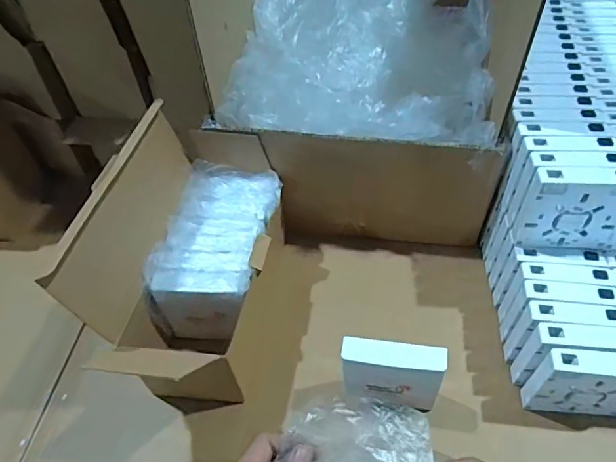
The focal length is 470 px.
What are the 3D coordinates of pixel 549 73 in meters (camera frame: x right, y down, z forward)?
(0.257, -0.167, 0.477)

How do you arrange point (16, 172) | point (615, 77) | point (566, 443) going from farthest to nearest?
point (16, 172) > point (615, 77) > point (566, 443)

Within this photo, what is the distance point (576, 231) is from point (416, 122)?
0.601 feet

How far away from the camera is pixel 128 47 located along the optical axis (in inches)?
20.32

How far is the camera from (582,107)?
1.436 feet

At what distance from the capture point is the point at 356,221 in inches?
21.94

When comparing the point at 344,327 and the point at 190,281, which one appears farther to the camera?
the point at 344,327

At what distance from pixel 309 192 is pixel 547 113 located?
0.26m

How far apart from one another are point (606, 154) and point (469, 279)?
0.635 feet

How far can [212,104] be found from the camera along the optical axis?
1.565 ft

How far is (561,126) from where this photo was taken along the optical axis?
421 mm

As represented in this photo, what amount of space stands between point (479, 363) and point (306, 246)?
23.3cm

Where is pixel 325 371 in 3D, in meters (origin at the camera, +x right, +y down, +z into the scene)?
(0.018, 0.138, 0.458)

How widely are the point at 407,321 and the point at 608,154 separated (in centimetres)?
24.7

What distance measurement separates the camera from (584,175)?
0.38 meters

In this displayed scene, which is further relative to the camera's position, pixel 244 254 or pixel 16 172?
pixel 16 172

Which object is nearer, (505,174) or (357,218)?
(505,174)

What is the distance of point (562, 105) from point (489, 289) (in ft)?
0.67

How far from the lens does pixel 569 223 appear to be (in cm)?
41.2

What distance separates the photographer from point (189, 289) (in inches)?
16.71

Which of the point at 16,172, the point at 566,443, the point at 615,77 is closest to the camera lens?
the point at 566,443

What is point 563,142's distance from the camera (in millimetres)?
407

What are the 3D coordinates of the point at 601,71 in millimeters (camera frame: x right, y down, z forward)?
(317, -173, 480)
